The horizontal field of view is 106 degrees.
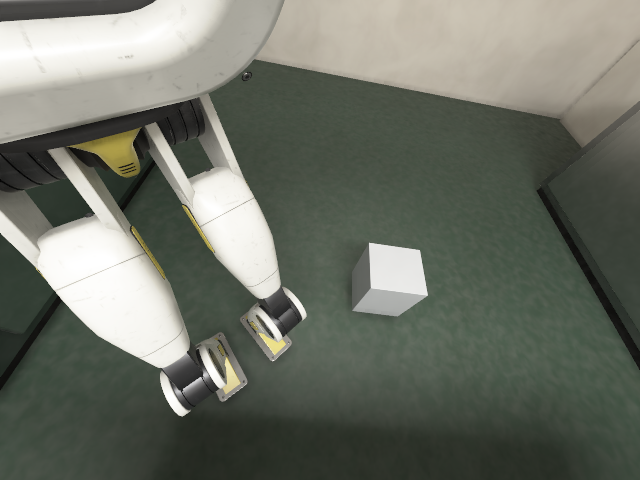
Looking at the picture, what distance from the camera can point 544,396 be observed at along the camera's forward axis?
3.411 feet

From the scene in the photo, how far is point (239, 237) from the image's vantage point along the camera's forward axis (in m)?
0.399

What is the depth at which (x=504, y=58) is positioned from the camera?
218.1 cm

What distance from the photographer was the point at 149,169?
139.3 centimetres

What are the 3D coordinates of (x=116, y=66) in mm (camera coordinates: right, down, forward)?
(-147, -125, 176)

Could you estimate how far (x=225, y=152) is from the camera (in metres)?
0.377

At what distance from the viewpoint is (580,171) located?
152.3 cm

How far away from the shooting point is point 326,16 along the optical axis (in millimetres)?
2038

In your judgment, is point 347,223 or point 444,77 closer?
point 347,223

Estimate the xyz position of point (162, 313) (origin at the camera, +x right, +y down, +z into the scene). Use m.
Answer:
(-0.235, 0.110, 0.364)

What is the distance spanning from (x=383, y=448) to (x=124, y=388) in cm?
93.9

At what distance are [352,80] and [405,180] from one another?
137.5cm

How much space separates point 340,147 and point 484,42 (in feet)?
5.453

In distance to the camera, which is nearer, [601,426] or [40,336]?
[40,336]

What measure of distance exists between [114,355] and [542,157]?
3.149 meters

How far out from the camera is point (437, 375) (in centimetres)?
102.5

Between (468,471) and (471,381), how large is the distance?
0.985 feet

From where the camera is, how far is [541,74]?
7.414 ft

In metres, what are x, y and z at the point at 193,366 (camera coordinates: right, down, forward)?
(-0.227, 0.227, 0.437)

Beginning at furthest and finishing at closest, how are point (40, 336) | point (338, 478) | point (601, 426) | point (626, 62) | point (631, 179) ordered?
point (626, 62), point (631, 179), point (601, 426), point (40, 336), point (338, 478)

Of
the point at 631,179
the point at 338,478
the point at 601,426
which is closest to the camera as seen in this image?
the point at 338,478

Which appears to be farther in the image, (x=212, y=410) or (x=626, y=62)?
(x=626, y=62)

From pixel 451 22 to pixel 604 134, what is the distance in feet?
4.704
